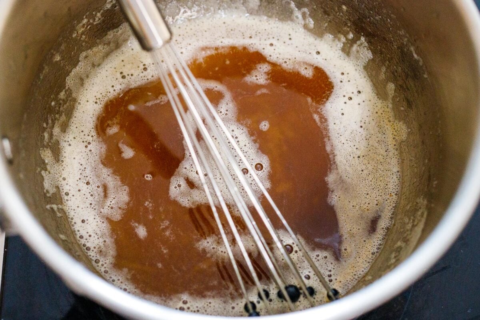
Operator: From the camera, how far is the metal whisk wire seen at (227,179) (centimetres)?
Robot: About 26.4 cm
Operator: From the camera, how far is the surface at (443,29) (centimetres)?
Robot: About 25.8 cm
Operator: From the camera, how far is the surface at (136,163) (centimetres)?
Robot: About 30.6 cm
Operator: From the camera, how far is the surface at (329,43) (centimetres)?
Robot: About 33.2 cm
